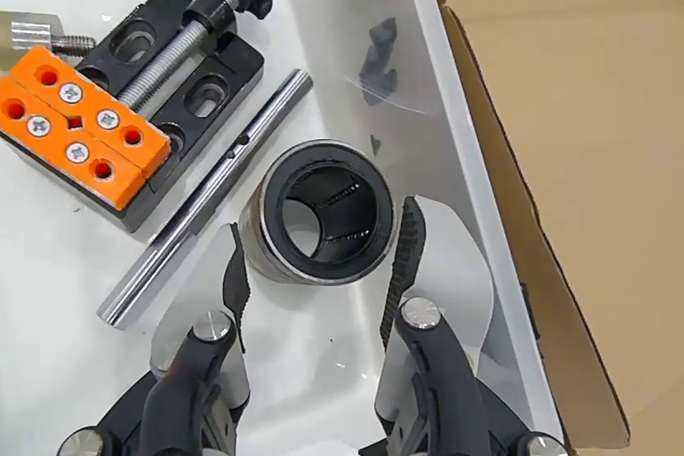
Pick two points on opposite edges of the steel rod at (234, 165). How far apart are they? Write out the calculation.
True span ≈ 15.2 cm
Endpoints: (109, 324), (307, 74)
Span in pixels = √((307 - 109)² + (324 - 74)²) = 319 px
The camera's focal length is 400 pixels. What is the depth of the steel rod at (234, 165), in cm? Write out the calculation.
Distance from the camera = focal length × true span / span in pixels = 400 × 15.2 / 319 = 19.1 cm
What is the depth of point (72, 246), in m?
0.175
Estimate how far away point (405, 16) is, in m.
0.139
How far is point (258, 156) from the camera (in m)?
0.203
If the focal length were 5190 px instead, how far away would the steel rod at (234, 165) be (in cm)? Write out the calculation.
Distance from the camera = focal length × true span / span in pixels = 5190 × 15.2 / 319 = 247.3 cm
